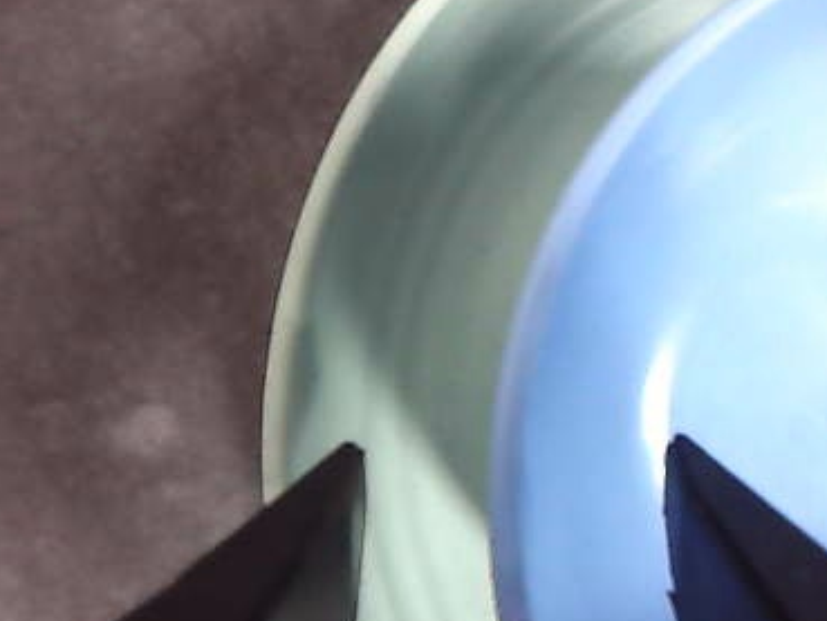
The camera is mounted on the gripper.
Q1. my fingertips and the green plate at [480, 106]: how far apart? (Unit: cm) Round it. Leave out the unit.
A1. 6

